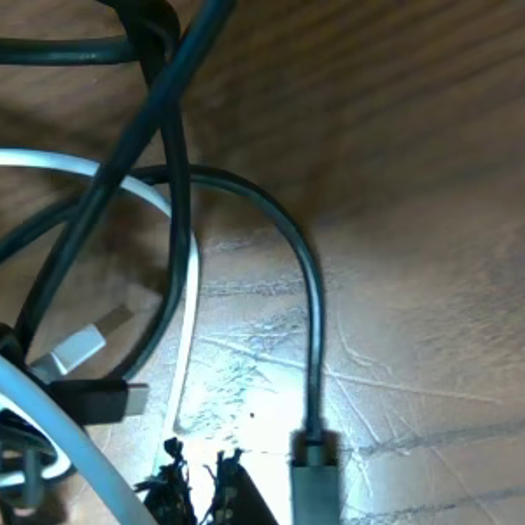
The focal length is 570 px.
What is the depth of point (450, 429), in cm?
15.6
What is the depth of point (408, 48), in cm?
13.5
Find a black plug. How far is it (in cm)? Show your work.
Position in the image: (317, 475)
Edges: (293, 495), (340, 493)
Size in the image = √((340 − 293)² + (495 − 493)²) = 47 px
True size ≈ 1.4 cm
Distance from the camera = focal length × true size / size in the image = 570 × 1.4 / 47 = 17.0 cm
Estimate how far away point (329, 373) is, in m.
0.16
